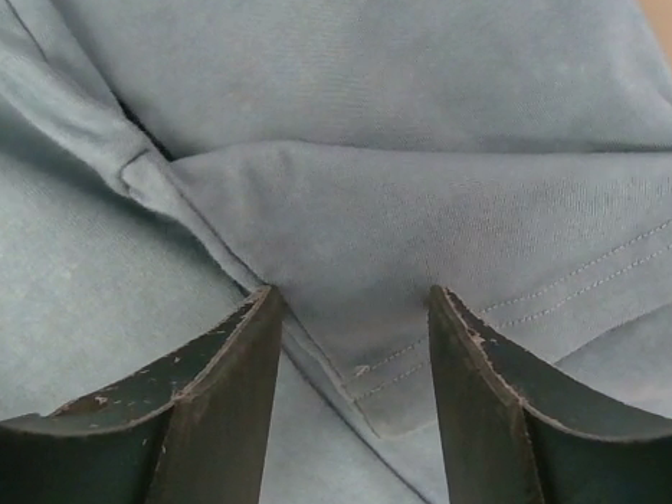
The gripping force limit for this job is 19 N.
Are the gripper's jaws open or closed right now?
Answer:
The gripper is open, with a gap between its two jaws.
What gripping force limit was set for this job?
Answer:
19 N
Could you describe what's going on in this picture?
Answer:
Two dark, worn-looking gripper fingers reach in from the bottom of the view over a grey-blue piece of fabric. The fabric lies in folds, with a seam running diagonally and a double row of stitching near one edge. A bit of tan surface shows in the top right corner.
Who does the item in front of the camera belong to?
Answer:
I can't tell who owns it from the photo.
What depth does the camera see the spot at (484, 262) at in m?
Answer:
0.151m
